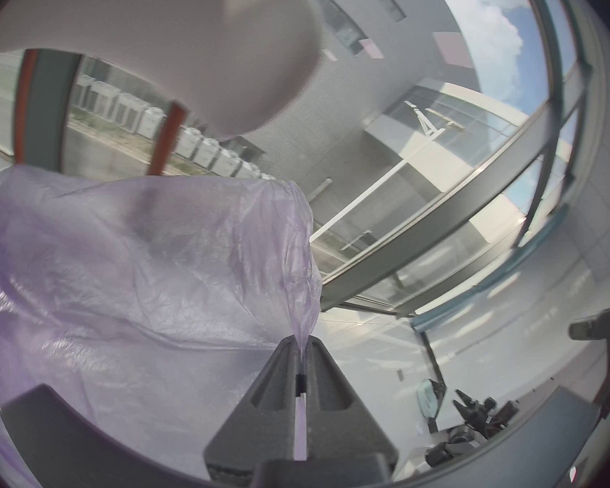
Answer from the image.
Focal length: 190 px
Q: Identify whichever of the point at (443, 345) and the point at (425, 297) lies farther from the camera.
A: The point at (443, 345).
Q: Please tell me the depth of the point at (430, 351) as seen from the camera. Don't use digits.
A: Two hundred thirty-five centimetres.
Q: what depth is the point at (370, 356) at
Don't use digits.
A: One hundred twenty-two centimetres.
